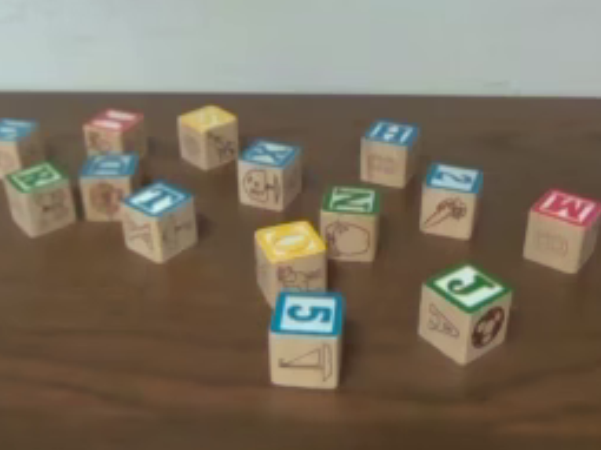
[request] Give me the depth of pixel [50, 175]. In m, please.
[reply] 0.443 m
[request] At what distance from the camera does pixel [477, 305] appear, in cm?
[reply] 34.1 cm
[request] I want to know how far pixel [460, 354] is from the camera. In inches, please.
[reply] 13.8 in
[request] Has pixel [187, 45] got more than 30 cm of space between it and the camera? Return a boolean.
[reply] true
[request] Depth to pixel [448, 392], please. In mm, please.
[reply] 338 mm
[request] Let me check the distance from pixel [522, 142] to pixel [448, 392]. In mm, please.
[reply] 260 mm
